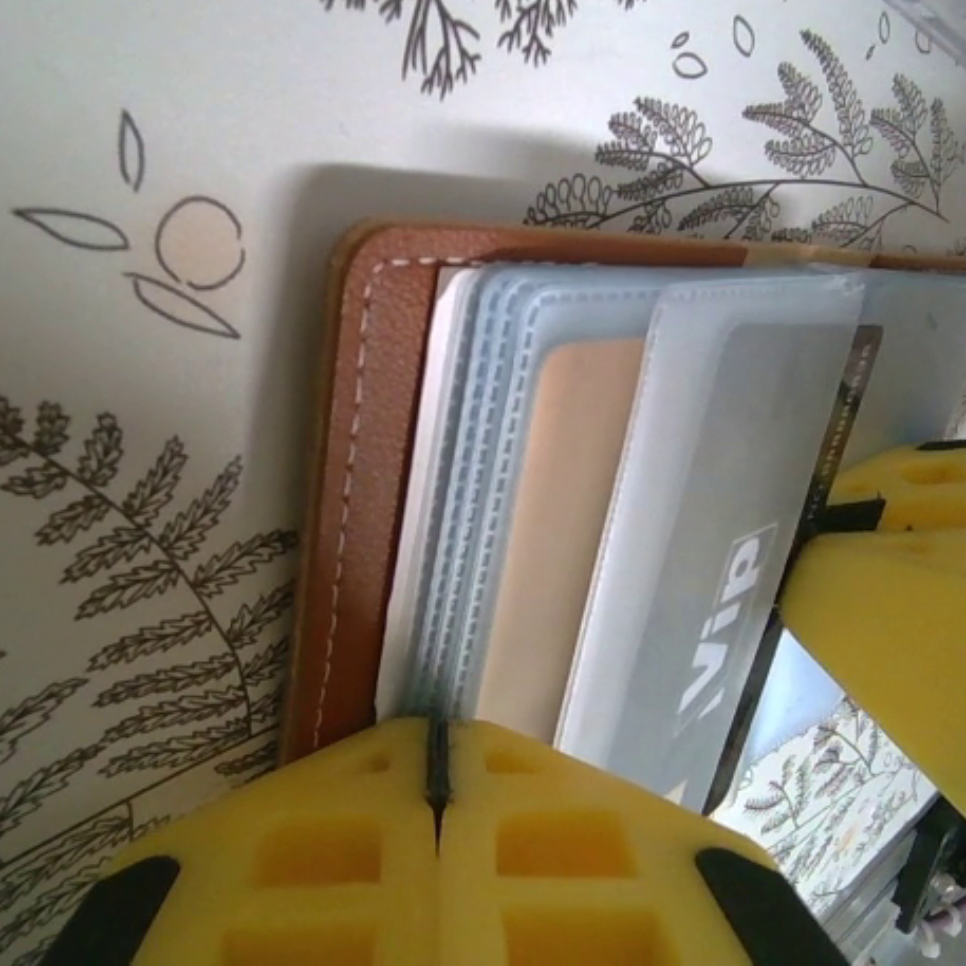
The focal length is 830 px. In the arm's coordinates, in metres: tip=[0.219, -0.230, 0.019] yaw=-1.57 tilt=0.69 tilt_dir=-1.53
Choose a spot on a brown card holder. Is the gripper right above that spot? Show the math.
Brown card holder: pixel (368, 478)
Where the gripper would land: (390, 722)
Gap right in the image ≈ -0.007 m
Gap up in the image ≈ 0.038 m
Image right, in the arm's axes = (cos(yaw), sin(yaw)) = (cos(-1.57), sin(-1.57)) = (0.001, -1.000)
Image up, in the arm's axes = (-sin(yaw), cos(yaw)) = (1.000, 0.001)
Move = gap right · image right + gap up · image up = -0.007 · (0.001, -1.000) + 0.038 · (1.000, 0.001) = (0.038, 0.007) m
Goal = tip + move = (0.219, -0.230) + (0.038, 0.007) = (0.257, -0.223) m
Length of the move = √(0.038² + 0.007²) = 0.039 m
Lined up (within 0.02 m)? 0.039 ≥ 0.02, so no
